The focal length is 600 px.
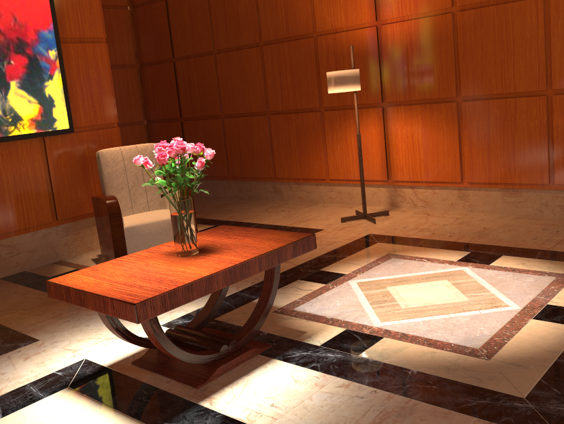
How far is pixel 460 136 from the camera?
562 centimetres

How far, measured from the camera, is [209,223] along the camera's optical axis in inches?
253

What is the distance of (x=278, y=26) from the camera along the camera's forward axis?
6719mm

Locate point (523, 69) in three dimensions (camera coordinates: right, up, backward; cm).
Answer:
(206, 122, -509)

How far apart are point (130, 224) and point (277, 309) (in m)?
1.82

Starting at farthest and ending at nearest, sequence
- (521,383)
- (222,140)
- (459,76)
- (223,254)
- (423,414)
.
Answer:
(222,140) > (459,76) > (223,254) > (521,383) > (423,414)

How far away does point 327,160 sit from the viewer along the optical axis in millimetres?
6707

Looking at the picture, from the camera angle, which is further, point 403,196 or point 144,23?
point 144,23

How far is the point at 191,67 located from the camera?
7.81 m

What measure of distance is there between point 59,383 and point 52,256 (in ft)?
8.71

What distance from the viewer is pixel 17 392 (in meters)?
2.95

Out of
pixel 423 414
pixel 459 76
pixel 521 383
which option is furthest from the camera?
pixel 459 76

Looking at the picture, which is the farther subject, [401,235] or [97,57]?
[97,57]

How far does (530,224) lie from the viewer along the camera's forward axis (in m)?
5.04

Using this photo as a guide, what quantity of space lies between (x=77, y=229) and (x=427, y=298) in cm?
342

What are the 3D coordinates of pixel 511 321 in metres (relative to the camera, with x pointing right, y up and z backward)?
(1.20, -0.57, -3.17)

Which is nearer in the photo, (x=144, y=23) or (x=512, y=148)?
(x=512, y=148)

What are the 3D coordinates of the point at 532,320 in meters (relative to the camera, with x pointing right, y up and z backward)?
(1.30, -0.56, -3.15)

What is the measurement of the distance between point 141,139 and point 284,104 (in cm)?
267

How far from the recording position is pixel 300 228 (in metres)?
5.78

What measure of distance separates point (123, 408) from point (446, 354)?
59.1 inches

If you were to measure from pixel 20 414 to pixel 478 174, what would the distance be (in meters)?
4.30

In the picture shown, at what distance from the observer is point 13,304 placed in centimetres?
434
